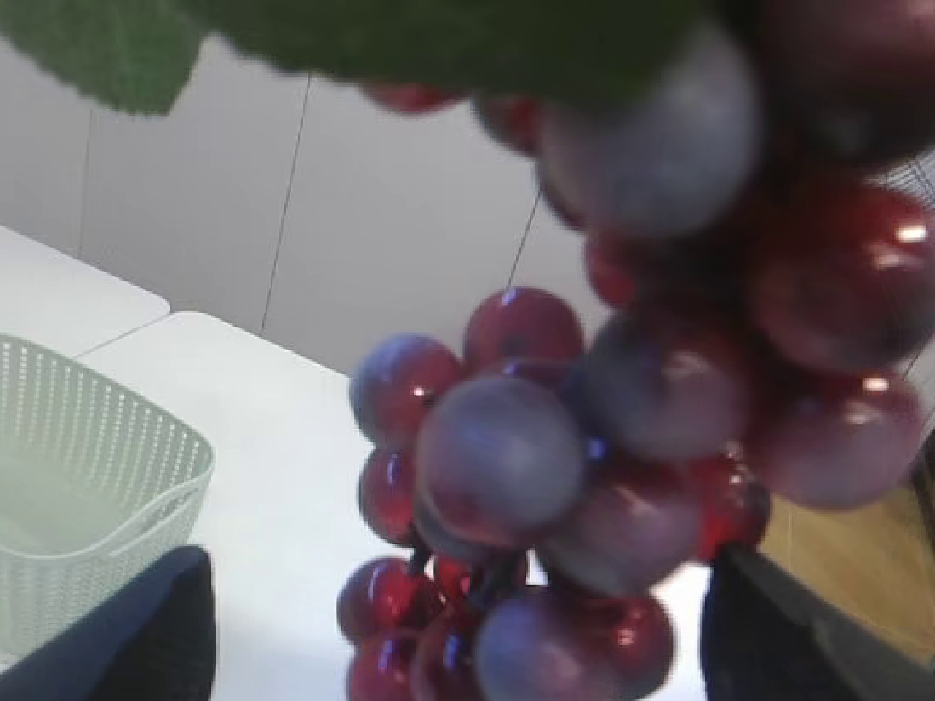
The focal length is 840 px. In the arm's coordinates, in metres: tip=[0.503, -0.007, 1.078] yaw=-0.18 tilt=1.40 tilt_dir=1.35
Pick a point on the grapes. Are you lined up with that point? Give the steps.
Grapes: pixel (545, 494)
Spot straight below the gripper: (459, 601)
Error right in the image ≈ 0.000 m
Error up in the image ≈ -0.014 m, after correcting for the viewing angle (in raw pixels, the point is above the landing spot)
Image right, in the arm's axes = (cos(yaw), sin(yaw)) = (cos(-0.18), sin(-0.18)) = (0.984, -0.179)
Image up, in the arm's axes = (-sin(yaw), cos(yaw)) = (0.179, 0.984)
Move = error right × image right + error up × image up = 0.000 × (0.984, -0.179) + (-0.014) × (0.179, 0.984) = (-0.003, -0.014) m
Target = tip + move = (0.503, -0.007) + (-0.003, -0.014) = (0.500, -0.021) m
Length of the move = √((-0.003)² + (-0.014)²) = 0.014 m
Lined up (within 0.02 m)? 0.014 < 0.02, so yes
